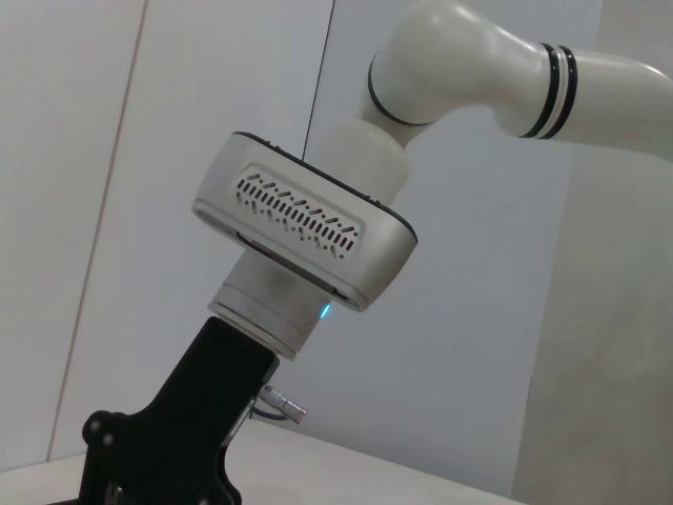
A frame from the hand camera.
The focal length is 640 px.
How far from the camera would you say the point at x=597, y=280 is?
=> 146.3cm
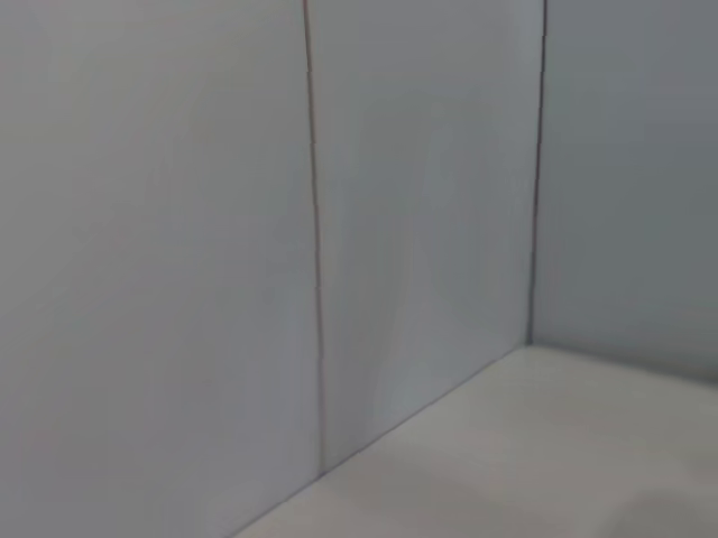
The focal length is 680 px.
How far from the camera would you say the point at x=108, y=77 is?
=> 37.2cm
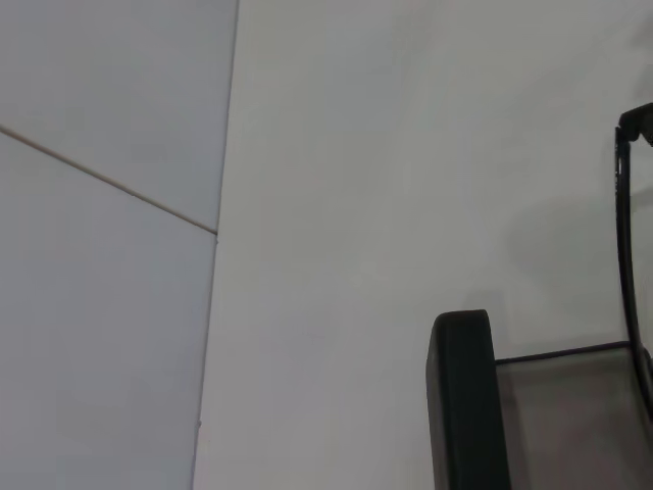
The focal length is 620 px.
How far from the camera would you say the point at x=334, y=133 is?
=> 43.2cm
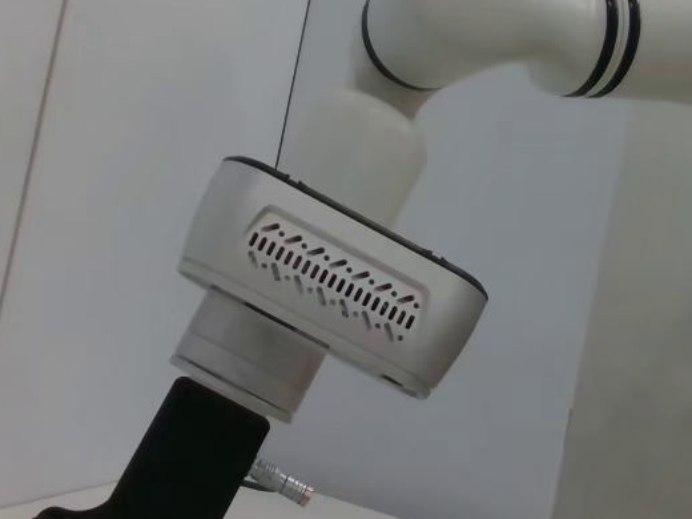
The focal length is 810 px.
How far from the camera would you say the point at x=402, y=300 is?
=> 32.5cm
